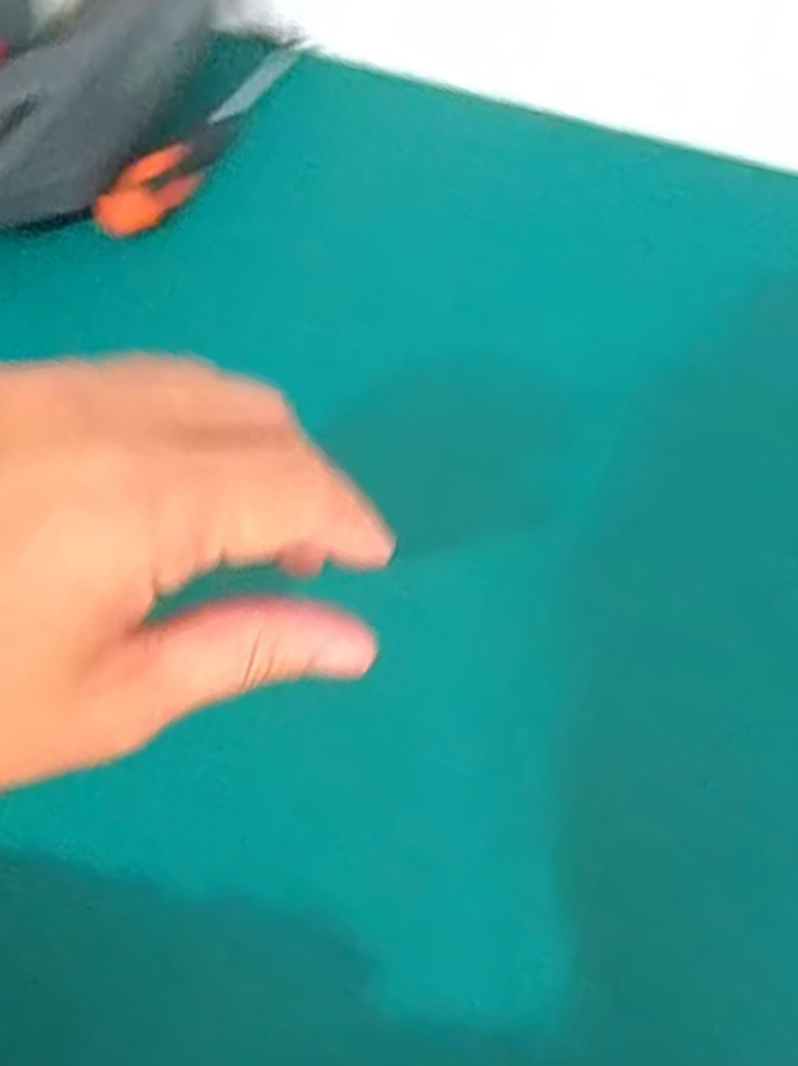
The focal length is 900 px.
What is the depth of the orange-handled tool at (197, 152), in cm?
44.7
